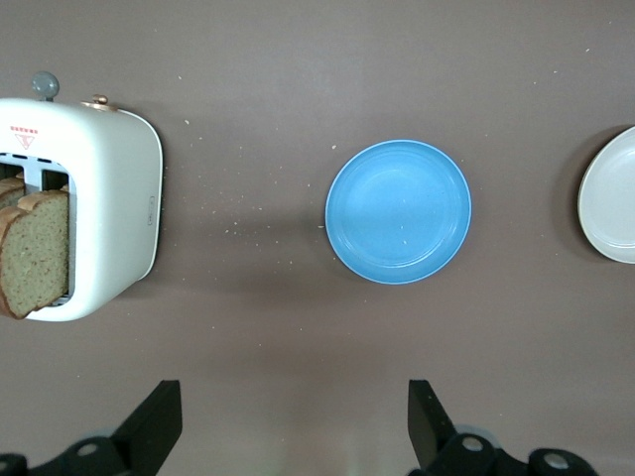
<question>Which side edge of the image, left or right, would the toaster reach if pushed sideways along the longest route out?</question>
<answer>Right.</answer>
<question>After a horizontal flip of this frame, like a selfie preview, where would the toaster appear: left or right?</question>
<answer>Right.</answer>
